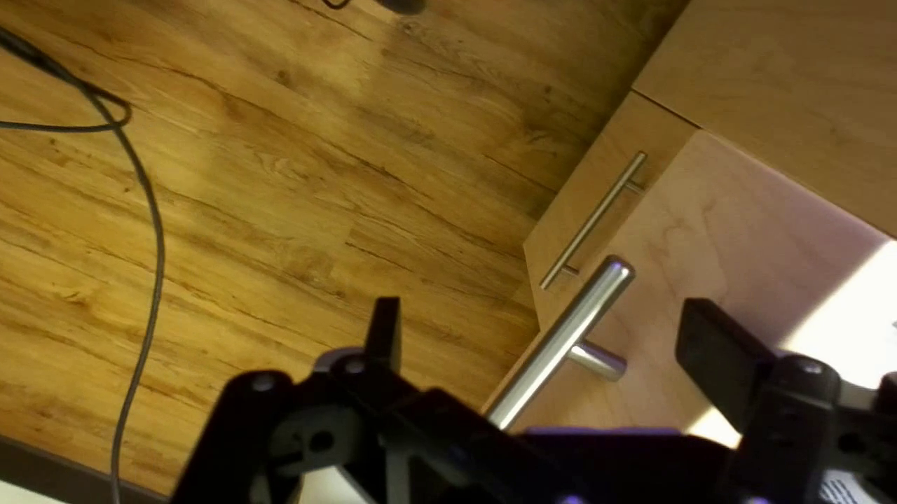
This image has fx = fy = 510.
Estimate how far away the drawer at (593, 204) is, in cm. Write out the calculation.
Actual size ≈ 29.9 cm
Endpoints: (532, 289), (663, 109)
Apparent size = √((663 - 532)² + (289 - 109)²) = 223 px
Distance = focal length × actual size / apparent size = 510 × 29.9 / 223 = 68.4 cm
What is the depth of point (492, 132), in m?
0.923
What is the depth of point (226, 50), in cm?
88.4
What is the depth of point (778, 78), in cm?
47.3
